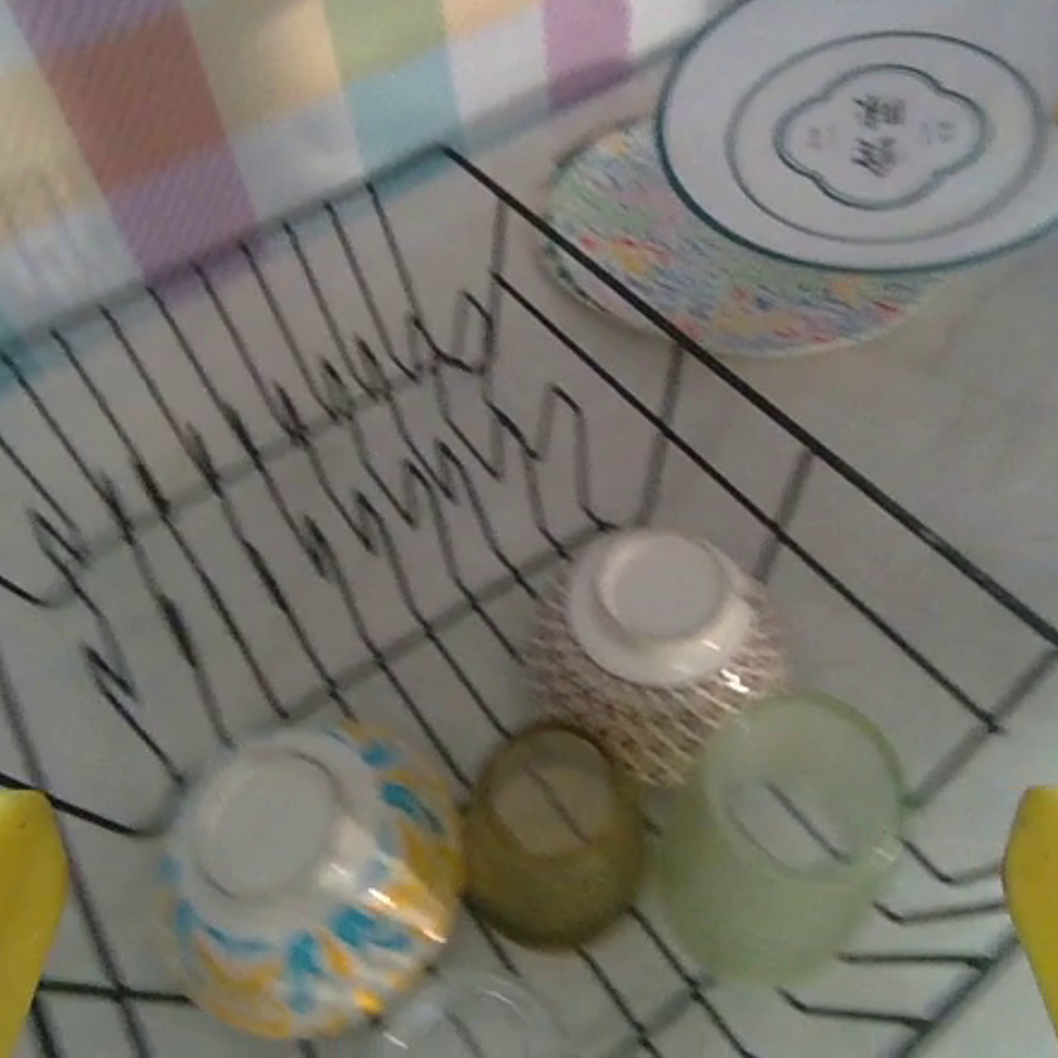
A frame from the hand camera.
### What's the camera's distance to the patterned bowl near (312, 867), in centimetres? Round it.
Along the camera's viewing axis, the patterned bowl near (312, 867) is 32 centimetres out.

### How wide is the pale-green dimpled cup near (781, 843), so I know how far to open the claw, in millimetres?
To fit around the pale-green dimpled cup near (781, 843), the fingers should spread 60 millimetres.

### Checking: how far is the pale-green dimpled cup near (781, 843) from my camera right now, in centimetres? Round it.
Seen from the camera, the pale-green dimpled cup near (781, 843) lies at a depth of 26 centimetres.

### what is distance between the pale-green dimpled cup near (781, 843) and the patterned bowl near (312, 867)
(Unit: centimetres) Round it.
A straight line from the pale-green dimpled cup near (781, 843) to the patterned bowl near (312, 867) would be 16 centimetres long.

